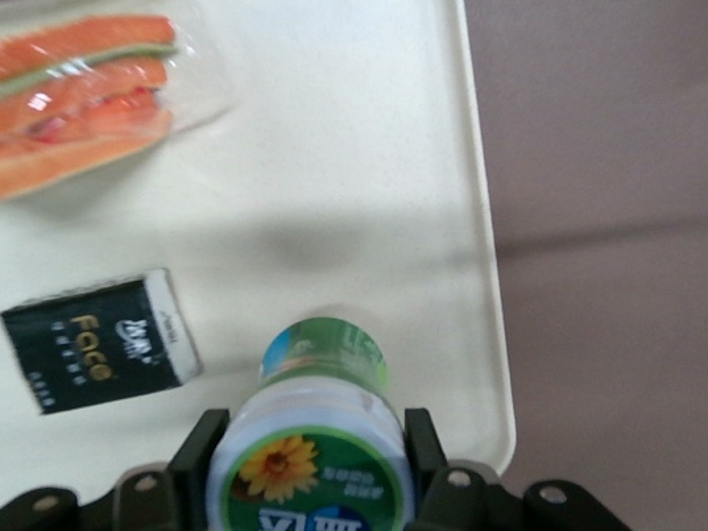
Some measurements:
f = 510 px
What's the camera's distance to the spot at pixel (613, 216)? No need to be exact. 23 cm or so.
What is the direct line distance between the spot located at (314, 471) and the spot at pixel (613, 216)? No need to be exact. I'd say 18 cm.
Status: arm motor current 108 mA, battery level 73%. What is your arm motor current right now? My arm motor current is 108 mA.
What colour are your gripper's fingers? Black
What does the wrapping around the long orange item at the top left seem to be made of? It seems to be made of clear plastic.
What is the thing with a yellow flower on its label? A small bottle
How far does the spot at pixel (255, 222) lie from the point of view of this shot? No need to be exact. Approximately 24 cm.
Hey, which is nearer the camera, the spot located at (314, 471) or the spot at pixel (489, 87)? It looks like the spot located at (314, 471) is nearer.
